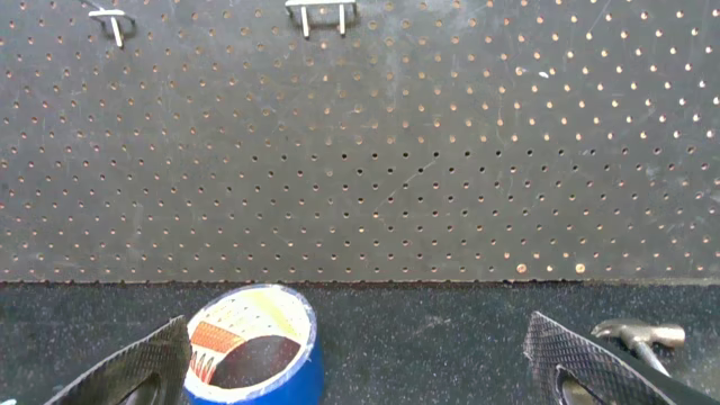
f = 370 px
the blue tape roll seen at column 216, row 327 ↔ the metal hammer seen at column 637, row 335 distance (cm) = 29.9
